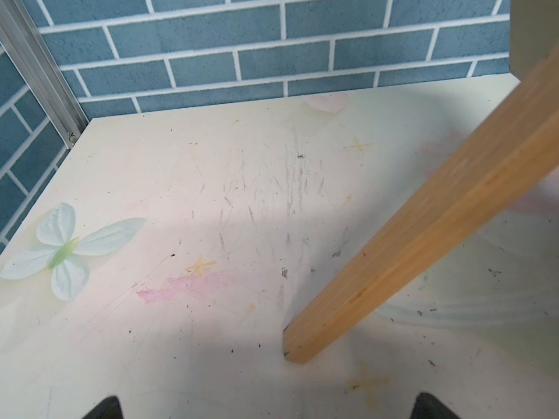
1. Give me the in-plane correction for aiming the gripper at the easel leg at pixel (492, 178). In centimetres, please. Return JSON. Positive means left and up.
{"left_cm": -6.0, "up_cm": 6.4}
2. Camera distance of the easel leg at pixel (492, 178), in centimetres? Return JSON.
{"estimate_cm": 7.9}
